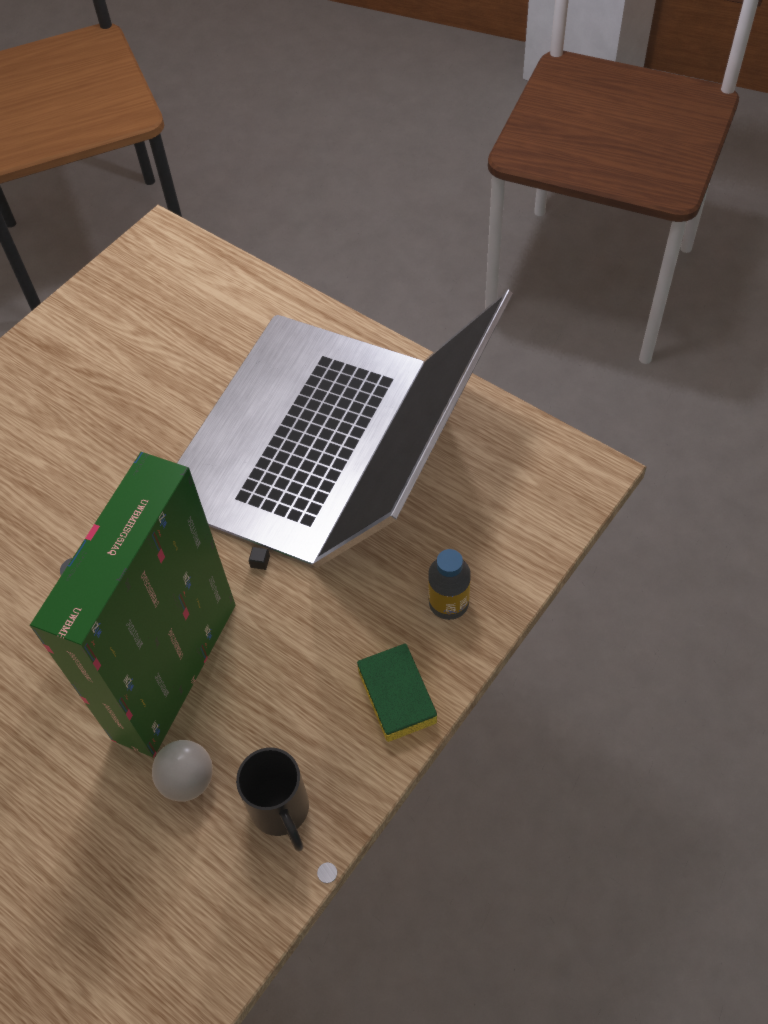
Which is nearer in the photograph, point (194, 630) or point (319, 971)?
point (194, 630)

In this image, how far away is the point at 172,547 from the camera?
112.2cm

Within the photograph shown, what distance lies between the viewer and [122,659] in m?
1.092

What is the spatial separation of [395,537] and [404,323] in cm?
130.7

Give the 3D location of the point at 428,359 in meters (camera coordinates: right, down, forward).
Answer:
(0.062, -0.212, 1.513)

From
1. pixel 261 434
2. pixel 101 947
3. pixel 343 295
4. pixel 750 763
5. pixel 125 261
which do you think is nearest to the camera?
pixel 101 947

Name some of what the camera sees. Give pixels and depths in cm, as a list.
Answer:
- sponge (397, 692): 125.4 cm
- block (259, 558): 136.7 cm

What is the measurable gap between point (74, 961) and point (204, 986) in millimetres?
142

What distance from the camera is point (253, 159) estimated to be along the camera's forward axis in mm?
2949

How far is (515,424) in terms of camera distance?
1.487 metres

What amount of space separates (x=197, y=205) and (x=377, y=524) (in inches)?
75.01

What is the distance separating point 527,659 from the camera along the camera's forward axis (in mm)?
2134

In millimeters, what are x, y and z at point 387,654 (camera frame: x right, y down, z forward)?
(4, 168, 1280)

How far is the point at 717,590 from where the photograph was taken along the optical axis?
2197 mm

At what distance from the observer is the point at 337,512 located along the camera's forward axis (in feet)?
4.623

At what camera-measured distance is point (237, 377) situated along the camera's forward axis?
153.6 cm

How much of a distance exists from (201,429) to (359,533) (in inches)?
13.83

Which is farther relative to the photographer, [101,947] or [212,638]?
[212,638]
